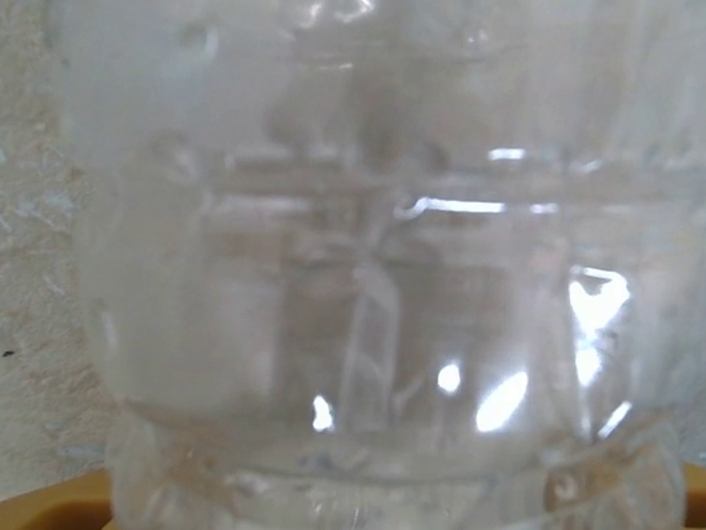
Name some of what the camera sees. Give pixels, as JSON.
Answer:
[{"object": "clear bottle", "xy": [393, 288]}]

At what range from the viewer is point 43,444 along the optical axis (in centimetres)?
10.3

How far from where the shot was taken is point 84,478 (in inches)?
3.08

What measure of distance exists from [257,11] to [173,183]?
0.111 ft

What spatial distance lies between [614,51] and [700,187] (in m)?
0.034

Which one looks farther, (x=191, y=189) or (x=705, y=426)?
(x=705, y=426)

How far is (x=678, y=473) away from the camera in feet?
0.232

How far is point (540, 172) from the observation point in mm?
101

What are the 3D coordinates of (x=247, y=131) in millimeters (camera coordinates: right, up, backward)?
(-19, 24, -95)

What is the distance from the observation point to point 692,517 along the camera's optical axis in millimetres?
69

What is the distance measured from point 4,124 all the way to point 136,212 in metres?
0.025

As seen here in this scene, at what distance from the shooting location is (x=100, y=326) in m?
0.100

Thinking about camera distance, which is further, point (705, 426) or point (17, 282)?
point (705, 426)

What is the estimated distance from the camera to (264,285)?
97mm

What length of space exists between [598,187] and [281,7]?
0.070 metres

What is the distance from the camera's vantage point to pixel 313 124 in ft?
0.314

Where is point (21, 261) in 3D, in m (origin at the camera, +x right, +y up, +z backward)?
(-0.059, 0.001, -0.095)
